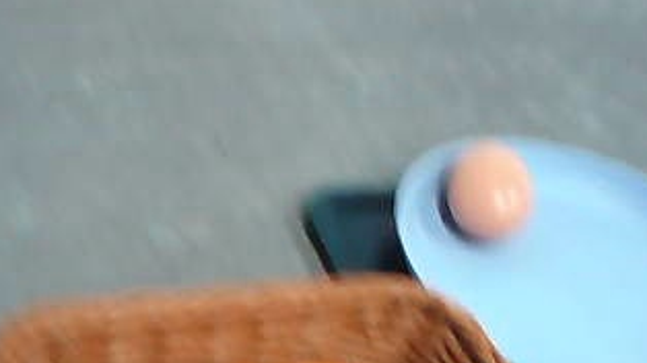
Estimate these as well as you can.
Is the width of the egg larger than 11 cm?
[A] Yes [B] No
B
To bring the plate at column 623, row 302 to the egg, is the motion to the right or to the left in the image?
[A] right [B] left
B
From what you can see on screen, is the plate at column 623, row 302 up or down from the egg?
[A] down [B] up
A
